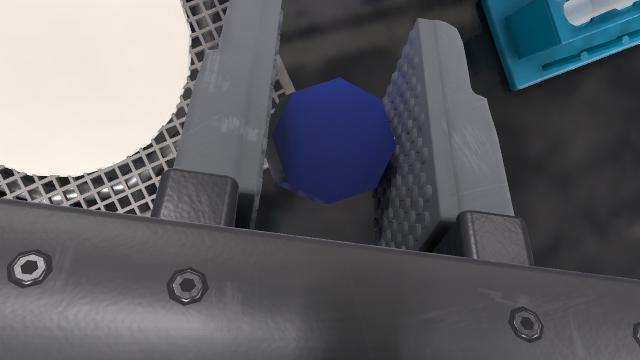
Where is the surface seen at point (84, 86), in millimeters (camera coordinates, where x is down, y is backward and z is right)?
(-32, -178, -79)

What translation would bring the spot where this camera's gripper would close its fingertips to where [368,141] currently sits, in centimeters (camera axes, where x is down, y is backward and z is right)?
(1.9, 1.9, 0.7)

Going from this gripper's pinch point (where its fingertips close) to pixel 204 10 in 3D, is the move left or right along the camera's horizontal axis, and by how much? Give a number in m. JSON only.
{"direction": "left", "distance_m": 0.043}

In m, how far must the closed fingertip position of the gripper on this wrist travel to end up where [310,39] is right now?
0.270

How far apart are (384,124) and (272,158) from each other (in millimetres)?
27

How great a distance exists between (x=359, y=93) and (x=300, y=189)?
0.023 meters

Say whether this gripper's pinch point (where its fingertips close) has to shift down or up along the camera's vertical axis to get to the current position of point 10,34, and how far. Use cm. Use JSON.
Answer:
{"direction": "up", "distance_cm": 2.1}

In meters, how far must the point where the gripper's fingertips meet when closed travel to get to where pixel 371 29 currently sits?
0.279

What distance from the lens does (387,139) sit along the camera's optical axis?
0.361 feet

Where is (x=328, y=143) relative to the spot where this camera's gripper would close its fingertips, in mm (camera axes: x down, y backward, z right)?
(20, 20, -1)

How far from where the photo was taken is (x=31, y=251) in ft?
0.202

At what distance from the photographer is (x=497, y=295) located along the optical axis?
70 mm

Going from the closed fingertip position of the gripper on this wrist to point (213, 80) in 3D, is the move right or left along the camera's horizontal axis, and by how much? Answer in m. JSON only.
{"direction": "left", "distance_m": 0.022}

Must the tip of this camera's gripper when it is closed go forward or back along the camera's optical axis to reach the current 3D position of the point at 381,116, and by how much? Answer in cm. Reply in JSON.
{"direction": "back", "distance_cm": 1.9}

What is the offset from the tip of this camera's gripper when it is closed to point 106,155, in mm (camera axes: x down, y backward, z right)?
(19, -51, -76)

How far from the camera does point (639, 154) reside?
1.391 feet

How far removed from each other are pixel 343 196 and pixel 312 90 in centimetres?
2.3

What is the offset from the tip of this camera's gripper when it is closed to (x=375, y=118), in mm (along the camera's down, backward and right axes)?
(14, 19, 8)

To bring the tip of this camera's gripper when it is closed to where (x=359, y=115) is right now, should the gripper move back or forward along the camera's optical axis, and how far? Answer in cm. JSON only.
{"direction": "back", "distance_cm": 1.9}

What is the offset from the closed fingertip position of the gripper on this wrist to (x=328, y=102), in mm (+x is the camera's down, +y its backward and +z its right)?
(11, 20, -1)
